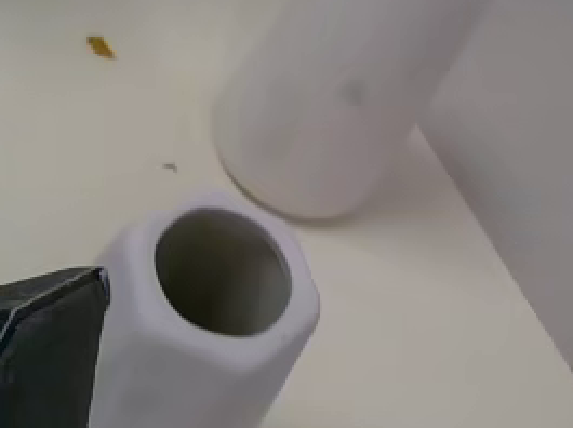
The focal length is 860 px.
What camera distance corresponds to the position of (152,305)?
0.16 meters

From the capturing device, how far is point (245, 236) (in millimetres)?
187

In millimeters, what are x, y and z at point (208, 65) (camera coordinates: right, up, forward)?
(-37, 73, 419)

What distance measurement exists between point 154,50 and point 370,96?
13.0 cm

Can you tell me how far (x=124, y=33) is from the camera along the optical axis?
40.6 cm

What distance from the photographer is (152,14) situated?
422 mm

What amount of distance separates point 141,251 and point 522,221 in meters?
0.33

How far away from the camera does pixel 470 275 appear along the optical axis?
424 mm

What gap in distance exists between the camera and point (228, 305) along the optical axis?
19.2cm

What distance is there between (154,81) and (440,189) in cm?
15.7

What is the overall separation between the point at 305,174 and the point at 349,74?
0.186ft

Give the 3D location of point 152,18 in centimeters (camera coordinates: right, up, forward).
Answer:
(-6.5, 9.6, 42.0)

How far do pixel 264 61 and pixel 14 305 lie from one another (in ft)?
0.91

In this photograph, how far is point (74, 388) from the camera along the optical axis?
92 mm

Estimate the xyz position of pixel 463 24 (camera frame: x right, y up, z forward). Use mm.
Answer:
(64, 68, 306)

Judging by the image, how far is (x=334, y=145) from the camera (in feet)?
1.14

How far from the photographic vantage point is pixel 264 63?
1.139ft
